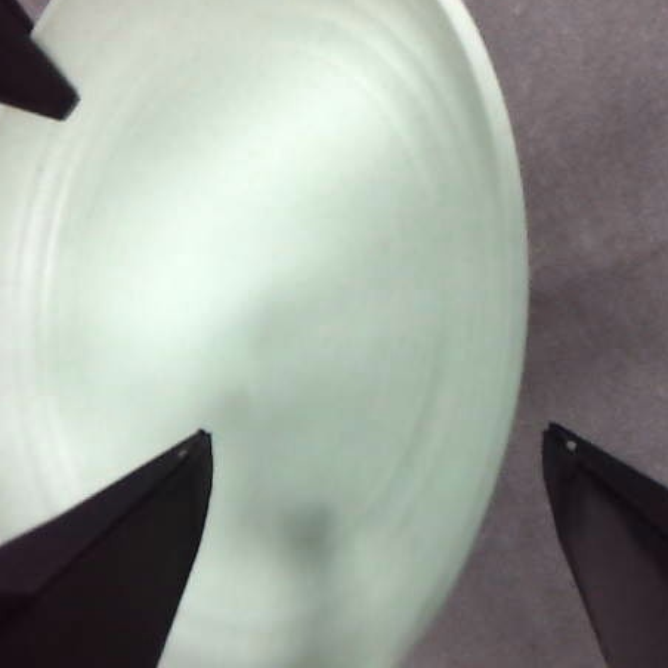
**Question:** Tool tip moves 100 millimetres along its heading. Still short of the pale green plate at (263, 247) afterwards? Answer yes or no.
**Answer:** no

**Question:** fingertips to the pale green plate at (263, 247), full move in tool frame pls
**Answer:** left by 32 millimetres, up by 23 millimetres and forward by 69 millimetres

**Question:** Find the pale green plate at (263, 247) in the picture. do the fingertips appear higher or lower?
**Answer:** lower

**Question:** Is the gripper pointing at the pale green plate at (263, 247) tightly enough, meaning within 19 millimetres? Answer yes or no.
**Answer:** no

